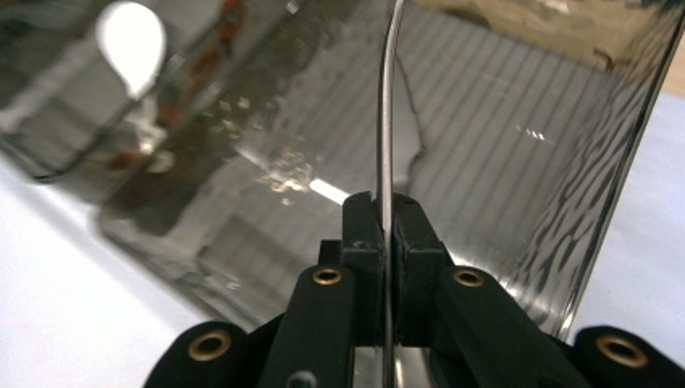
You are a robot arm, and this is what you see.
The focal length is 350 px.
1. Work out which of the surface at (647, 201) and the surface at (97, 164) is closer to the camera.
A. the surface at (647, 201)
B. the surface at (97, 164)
B
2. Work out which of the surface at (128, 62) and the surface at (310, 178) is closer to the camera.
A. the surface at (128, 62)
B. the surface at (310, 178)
B
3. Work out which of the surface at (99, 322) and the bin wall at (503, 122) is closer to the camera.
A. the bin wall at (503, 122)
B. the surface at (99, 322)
B
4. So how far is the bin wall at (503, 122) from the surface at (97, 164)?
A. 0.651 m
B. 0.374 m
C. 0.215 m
C
